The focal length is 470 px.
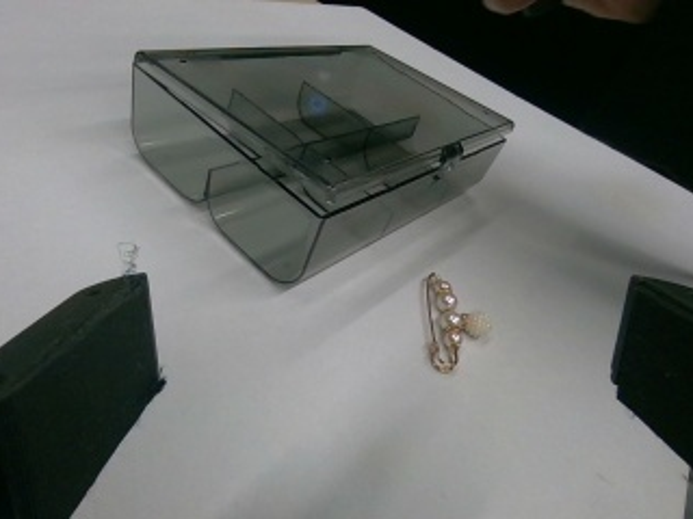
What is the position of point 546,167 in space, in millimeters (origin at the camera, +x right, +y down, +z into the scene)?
(177, -81, 416)

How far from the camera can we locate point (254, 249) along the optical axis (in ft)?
0.678

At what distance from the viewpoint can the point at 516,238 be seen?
303 millimetres

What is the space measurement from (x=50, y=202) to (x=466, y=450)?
0.196m

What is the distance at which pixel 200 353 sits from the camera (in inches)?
6.60

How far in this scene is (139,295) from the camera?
7.9 cm

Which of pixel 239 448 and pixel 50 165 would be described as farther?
pixel 50 165

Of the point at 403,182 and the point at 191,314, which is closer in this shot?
the point at 191,314

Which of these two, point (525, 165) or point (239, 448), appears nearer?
point (239, 448)

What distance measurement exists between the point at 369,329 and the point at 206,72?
0.156 m

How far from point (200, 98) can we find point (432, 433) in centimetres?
16.3

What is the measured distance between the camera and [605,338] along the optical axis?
0.257 m

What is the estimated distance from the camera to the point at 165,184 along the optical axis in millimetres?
227

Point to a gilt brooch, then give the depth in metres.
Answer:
(449,323), 0.214 metres

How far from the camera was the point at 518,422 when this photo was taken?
0.633 ft

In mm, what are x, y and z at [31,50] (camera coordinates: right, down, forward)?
(-190, -126, 279)

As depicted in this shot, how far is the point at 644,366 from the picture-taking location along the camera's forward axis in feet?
0.250

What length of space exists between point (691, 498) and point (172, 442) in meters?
0.205
